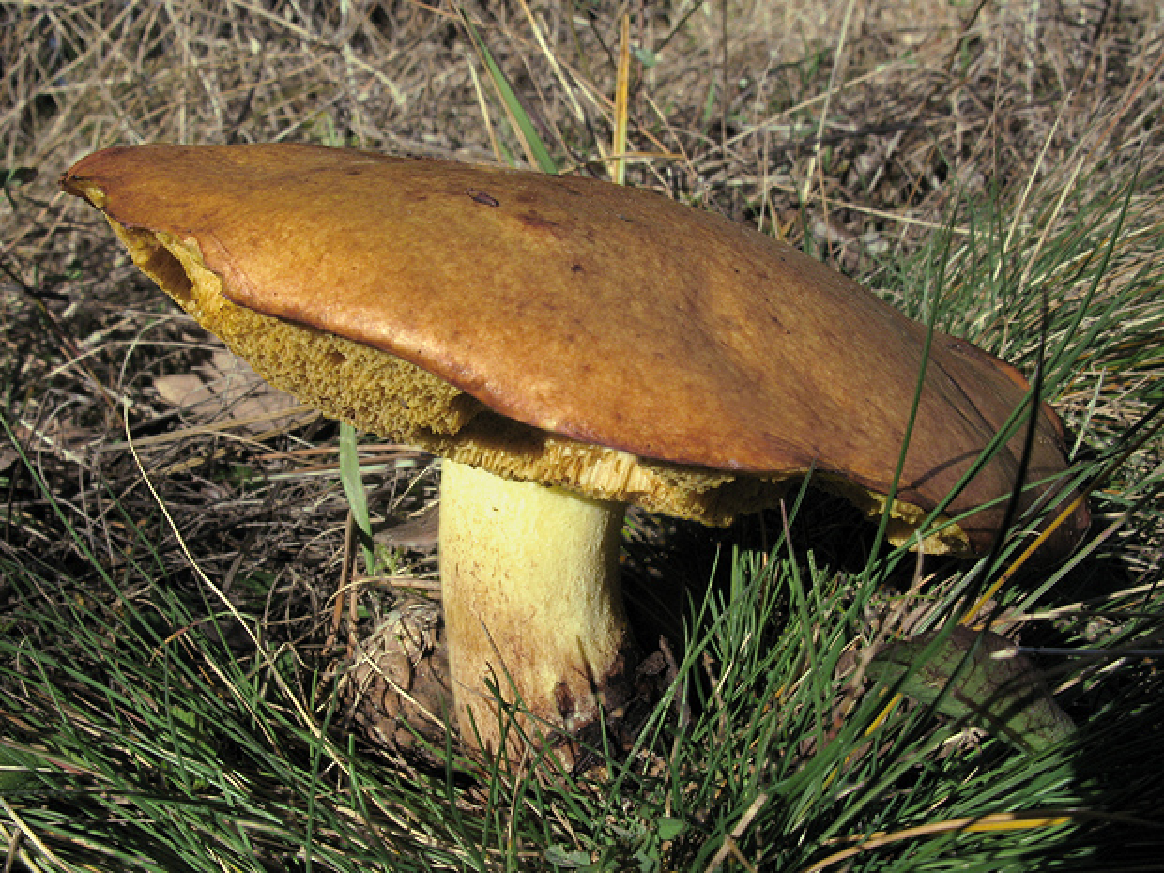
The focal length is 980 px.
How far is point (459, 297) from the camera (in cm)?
8.6
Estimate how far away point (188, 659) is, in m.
0.137
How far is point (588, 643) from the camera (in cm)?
12.7
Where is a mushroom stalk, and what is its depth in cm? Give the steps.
Position in the image: (530, 603)
Edges: (515, 483), (549, 738)
Size in pixels = sqrt((549 - 515)**2 + (738 - 483)**2) = 257 px
True size ~ 3.3 cm
Distance from the camera = focal length * true size / size in pixels = 980 * 3.3 / 257 = 12.6 cm
